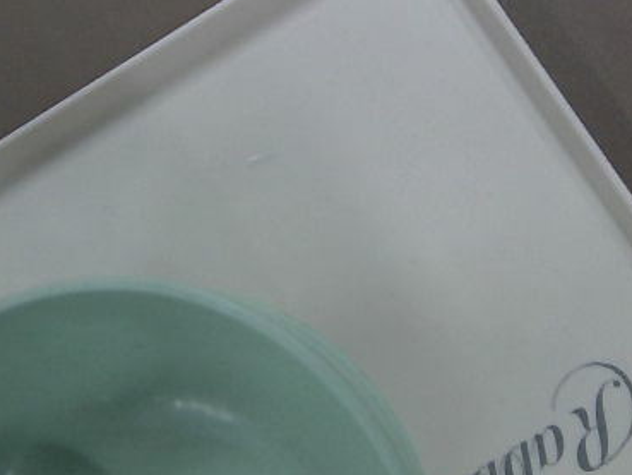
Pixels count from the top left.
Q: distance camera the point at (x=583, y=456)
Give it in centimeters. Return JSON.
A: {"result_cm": 23.6}
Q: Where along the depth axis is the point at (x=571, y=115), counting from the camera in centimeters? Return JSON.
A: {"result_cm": 23.5}
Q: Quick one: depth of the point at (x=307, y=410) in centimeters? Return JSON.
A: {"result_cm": 21.1}
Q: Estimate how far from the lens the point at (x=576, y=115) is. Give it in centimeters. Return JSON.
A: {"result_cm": 24.7}
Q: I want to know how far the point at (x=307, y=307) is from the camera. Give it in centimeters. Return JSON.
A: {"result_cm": 25.4}
